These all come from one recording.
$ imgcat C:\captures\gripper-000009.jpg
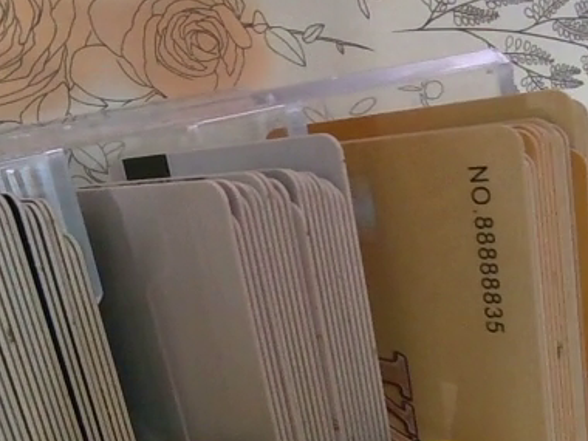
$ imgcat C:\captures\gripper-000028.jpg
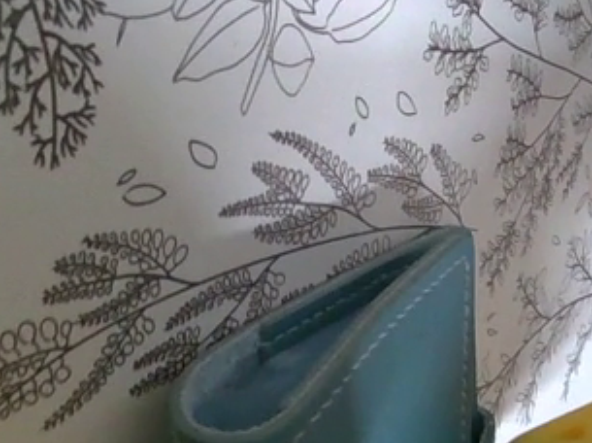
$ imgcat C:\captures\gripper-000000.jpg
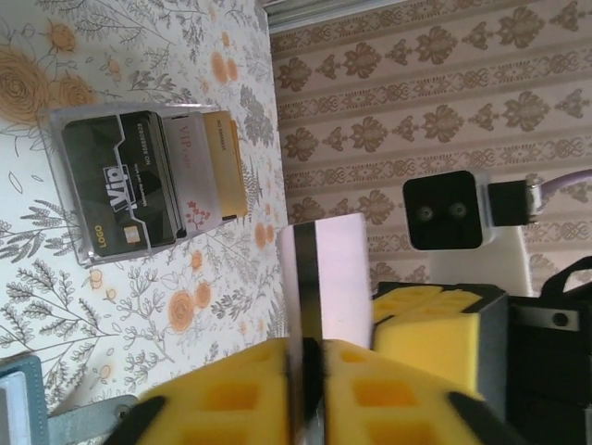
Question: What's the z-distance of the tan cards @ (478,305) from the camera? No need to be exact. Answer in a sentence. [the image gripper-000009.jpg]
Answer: It's roughly 10 cm from the lens.

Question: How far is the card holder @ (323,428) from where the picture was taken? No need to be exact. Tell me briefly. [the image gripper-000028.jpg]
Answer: Roughly 9 cm.

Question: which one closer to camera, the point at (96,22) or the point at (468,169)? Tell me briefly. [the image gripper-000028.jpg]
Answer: the point at (96,22)

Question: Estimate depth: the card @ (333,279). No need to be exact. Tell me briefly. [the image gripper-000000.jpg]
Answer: Depth: 10 cm.

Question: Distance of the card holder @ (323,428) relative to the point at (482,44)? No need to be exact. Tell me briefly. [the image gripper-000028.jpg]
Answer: Approximately 9 cm.

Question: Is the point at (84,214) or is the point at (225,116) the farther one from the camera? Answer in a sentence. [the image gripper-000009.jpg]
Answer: The point at (225,116) sits farther back.

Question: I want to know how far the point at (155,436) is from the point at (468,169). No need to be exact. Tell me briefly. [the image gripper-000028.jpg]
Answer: ~9 cm

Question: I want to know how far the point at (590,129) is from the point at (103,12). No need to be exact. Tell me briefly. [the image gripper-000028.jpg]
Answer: Around 16 cm.

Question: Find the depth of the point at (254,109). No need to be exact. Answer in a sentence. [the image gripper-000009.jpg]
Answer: It's 14 cm away.

